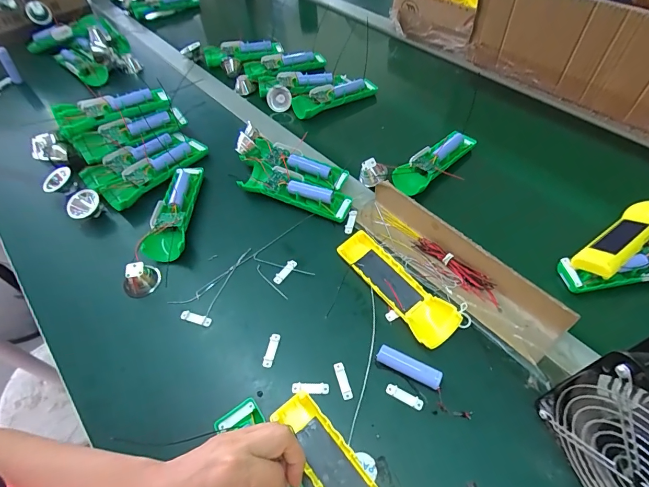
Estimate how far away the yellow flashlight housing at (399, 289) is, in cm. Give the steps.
Edges: (350, 236), (450, 336)
Physical size ≈ 16.5 cm
Size in pixels = √((450 − 350)² + (336 − 236)²) = 141 px
Focal length ≈ 370 px
Depth = focal length × physical size / size in pixels = 370 × 16.5 / 141 = 43.3 cm
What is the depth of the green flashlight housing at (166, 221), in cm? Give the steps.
Edges: (197, 167), (155, 261)
Physical size ≈ 14.3 cm
Size in pixels = √((197 − 155)² + (261 − 167)²) = 103 px
Depth = focal length × physical size / size in pixels = 370 × 14.3 / 103 = 51.4 cm
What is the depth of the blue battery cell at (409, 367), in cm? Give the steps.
Edges: (378, 351), (440, 382)
Physical size ≈ 7.2 cm
Size in pixels = √((440 − 378)² + (382 − 351)²) = 69 px
Depth = focal length × physical size / size in pixels = 370 × 7.2 / 69 = 38.6 cm
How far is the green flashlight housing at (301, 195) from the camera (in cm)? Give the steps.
Edges: (236, 181), (345, 219)
Physical size ≈ 16.3 cm
Size in pixels = √((345 − 236)² + (219 − 181)²) = 115 px
Depth = focal length × physical size / size in pixels = 370 × 16.3 / 115 = 52.4 cm
